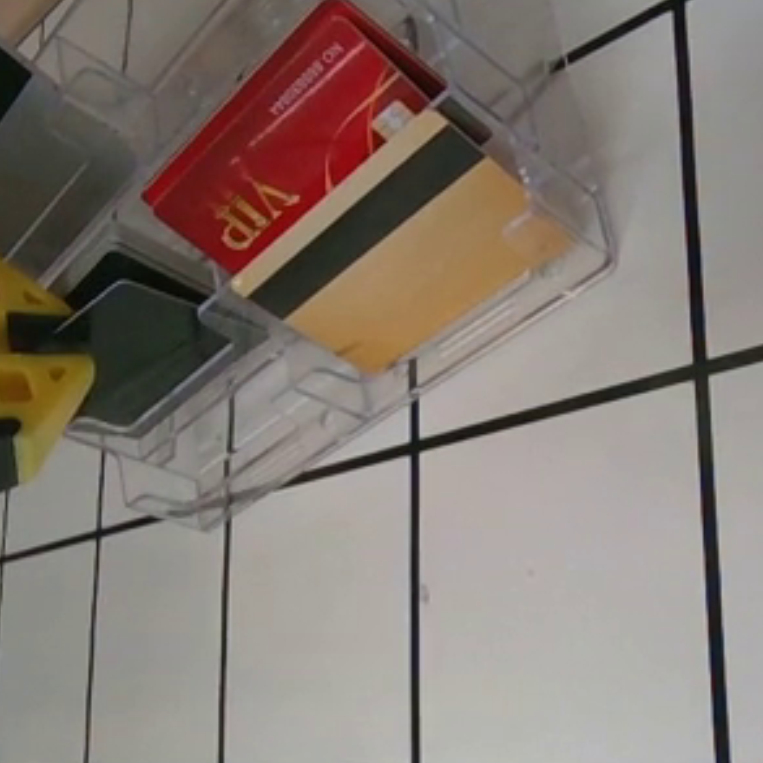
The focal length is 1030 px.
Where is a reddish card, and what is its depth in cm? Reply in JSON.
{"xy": [342, 84], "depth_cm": 24.5}
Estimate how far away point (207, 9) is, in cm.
42.8
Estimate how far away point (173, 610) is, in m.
0.388
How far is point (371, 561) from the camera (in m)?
0.315
